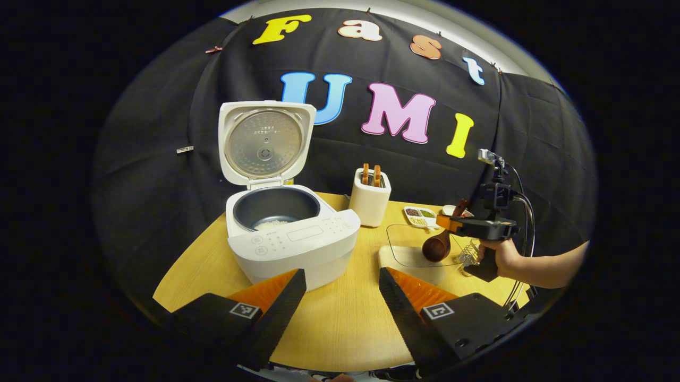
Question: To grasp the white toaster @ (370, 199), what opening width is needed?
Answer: To grasp the white toaster @ (370, 199), the gripper must open about 12.0 centimeters.

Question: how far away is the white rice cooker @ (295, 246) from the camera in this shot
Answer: The range from the camera to the white rice cooker @ (295, 246) is 21.0 centimeters.

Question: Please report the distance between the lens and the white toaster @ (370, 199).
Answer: The distance from the camera to the white toaster @ (370, 199) is 52.0 centimeters.

